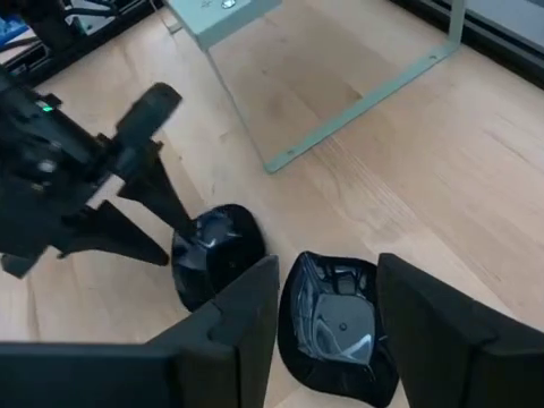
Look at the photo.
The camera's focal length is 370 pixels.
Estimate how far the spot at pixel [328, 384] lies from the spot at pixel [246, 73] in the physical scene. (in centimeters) 34.2 cm
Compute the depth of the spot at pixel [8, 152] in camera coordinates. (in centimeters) 23.9 cm
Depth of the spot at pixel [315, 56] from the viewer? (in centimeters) 41.0 cm
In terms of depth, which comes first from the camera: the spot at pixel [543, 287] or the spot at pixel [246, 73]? The spot at pixel [543, 287]
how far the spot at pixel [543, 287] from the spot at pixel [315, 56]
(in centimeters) 31.3 cm
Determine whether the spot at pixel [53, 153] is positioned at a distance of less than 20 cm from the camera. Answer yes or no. No
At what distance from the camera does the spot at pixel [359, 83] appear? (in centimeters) 37.0 cm
